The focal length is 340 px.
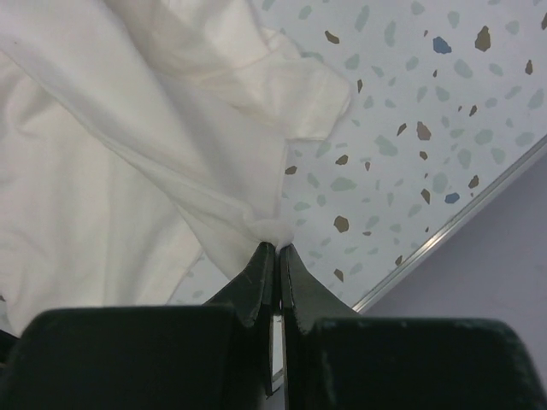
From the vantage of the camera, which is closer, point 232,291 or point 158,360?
point 158,360

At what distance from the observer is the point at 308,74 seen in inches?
10.89

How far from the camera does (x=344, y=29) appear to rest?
0.879ft

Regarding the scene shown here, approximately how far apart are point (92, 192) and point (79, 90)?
0.156 metres

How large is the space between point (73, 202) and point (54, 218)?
2.2 centimetres

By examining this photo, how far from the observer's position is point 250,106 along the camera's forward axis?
0.279 meters

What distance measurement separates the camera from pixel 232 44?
0.260 m

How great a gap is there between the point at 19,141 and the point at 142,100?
178 mm

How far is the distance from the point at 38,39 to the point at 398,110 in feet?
0.861

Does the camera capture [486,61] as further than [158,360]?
Yes

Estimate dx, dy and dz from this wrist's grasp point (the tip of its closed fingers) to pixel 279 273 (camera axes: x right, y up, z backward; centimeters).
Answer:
(0.1, -0.4, 3.5)

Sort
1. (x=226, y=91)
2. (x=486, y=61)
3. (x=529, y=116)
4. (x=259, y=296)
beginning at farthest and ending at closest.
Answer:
(x=529, y=116)
(x=486, y=61)
(x=226, y=91)
(x=259, y=296)

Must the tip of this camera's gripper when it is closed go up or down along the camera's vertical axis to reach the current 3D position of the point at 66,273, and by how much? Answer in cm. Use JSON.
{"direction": "down", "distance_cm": 4.1}

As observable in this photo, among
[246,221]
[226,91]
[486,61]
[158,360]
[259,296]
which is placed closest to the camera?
[158,360]

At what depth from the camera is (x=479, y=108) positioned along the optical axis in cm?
31.0

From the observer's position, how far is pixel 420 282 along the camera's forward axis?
0.384 metres

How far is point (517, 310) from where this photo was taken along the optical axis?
30.4 centimetres

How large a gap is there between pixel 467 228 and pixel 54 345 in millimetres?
425

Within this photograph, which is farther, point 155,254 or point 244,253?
point 155,254

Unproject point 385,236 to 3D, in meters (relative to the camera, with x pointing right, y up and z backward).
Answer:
(0.108, -0.027, -0.347)

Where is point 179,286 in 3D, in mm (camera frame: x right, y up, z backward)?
(-100, -76, -333)

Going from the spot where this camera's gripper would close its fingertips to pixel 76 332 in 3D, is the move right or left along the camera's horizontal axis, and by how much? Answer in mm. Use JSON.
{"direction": "left", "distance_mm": 19}

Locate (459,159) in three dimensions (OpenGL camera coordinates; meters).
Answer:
(0.175, 0.050, -0.327)

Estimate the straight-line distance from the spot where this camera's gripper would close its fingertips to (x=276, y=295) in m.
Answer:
0.040

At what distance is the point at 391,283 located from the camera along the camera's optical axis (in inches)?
14.78

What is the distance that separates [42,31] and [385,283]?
0.355m

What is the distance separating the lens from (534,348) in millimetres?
285
